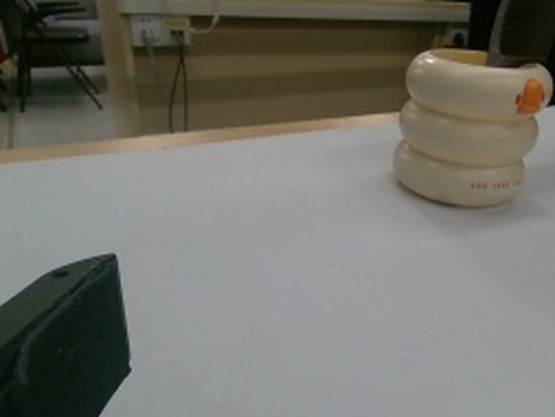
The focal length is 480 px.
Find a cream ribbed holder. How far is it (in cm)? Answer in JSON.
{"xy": [468, 126], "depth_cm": 32.6}
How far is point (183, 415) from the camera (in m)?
0.182
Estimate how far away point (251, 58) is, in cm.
156.3
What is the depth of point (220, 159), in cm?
41.4
